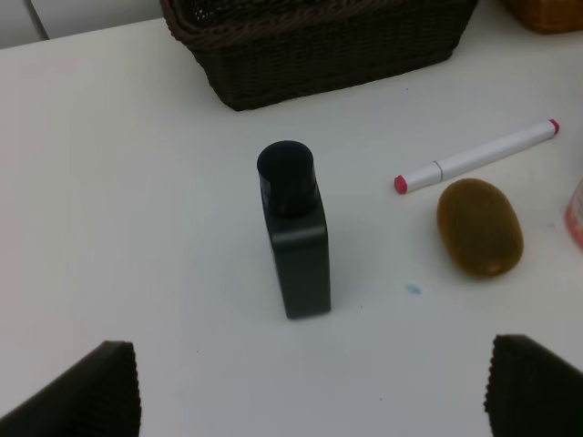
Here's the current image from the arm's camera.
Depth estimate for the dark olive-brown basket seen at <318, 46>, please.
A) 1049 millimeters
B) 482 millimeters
B)

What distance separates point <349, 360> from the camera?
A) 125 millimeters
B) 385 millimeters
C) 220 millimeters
B)

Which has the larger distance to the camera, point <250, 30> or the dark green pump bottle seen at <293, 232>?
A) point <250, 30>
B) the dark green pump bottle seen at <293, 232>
A)

